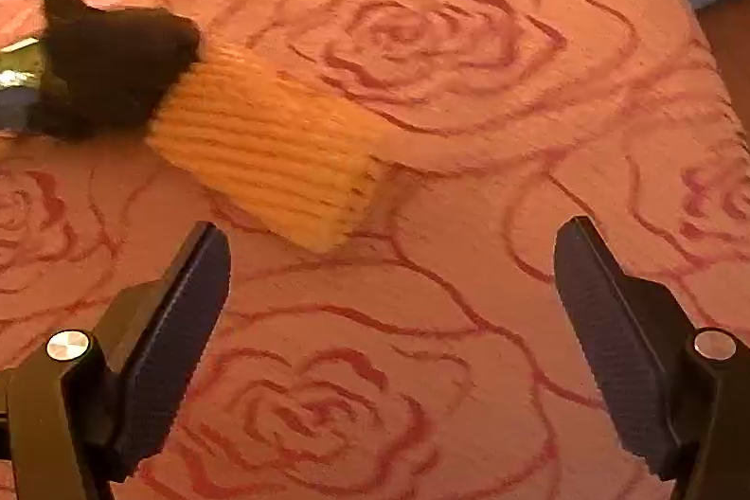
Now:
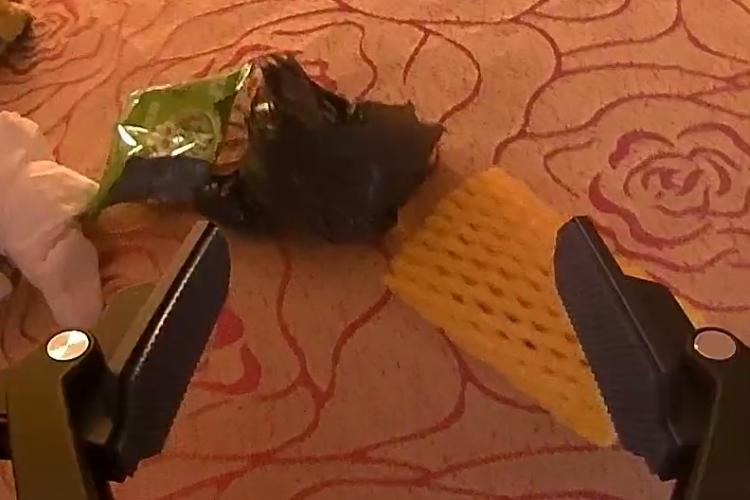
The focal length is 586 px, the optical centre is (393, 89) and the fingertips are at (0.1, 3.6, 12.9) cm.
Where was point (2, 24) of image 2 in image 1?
out of view
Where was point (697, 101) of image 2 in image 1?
out of view
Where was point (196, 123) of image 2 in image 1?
[32, 66]
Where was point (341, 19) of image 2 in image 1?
out of view
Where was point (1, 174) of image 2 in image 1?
out of view
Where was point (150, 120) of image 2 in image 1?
[2, 71]
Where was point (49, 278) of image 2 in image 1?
out of view
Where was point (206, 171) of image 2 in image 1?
[38, 96]
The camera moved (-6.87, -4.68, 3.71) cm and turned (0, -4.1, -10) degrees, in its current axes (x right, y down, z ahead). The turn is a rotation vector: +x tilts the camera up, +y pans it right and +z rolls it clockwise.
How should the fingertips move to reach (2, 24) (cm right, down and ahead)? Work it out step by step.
In image 1: out of view, so can't triangulate
Depth by eye ≈ 23.5 cm
Right of the camera ≈ -18.9 cm
Down from the camera ≈ -3.1 cm
Offset = (right, down, depth) - fingertips = (-18.9, -3.1, 23.5) - (0.1, 3.6, 12.9) = (-19.0, -6.7, 10.6) cm
Would closing now pinch that exact spot? no
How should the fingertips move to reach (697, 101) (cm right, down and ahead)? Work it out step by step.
In image 1: out of view, so can't triangulate
Depth by eye ≈ 18.8 cm
Right of the camera ≈ 10.8 cm
Down from the camera ≈ 0.5 cm
Offset = (right, down, depth) - fingertips = (10.8, 0.5, 18.8) - (0.1, 3.6, 12.9) = (10.7, -3.1, 5.9) cm
Would closing now pinch that exact spot? no
